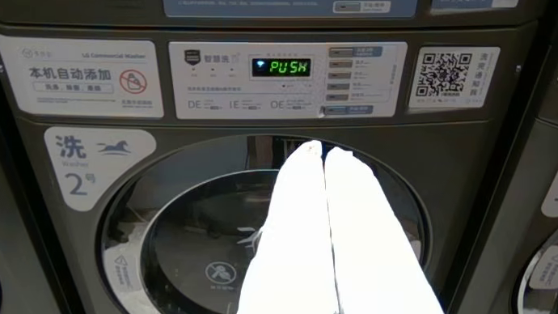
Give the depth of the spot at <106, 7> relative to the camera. About 59.4 cm.
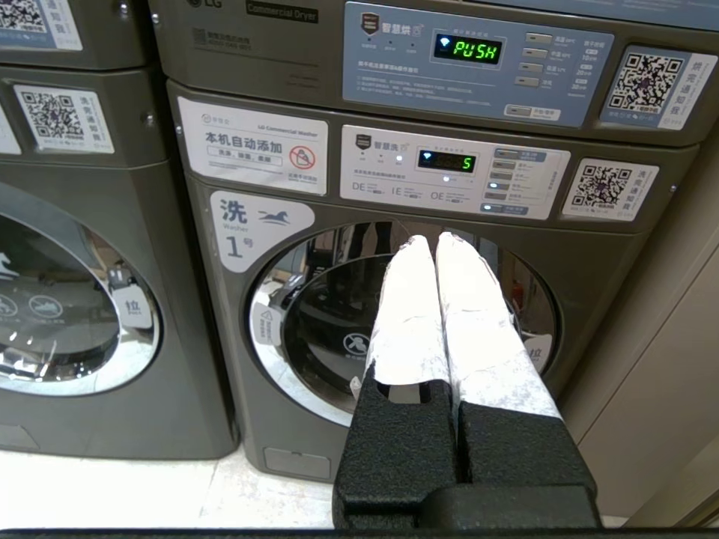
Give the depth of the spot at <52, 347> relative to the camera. About 96.9 cm.
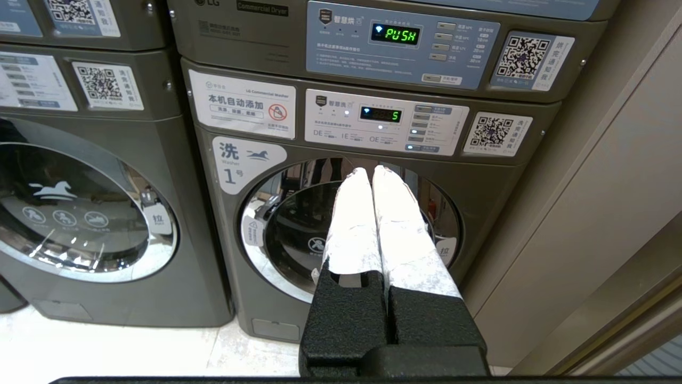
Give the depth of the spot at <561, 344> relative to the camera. About 45.0 cm.
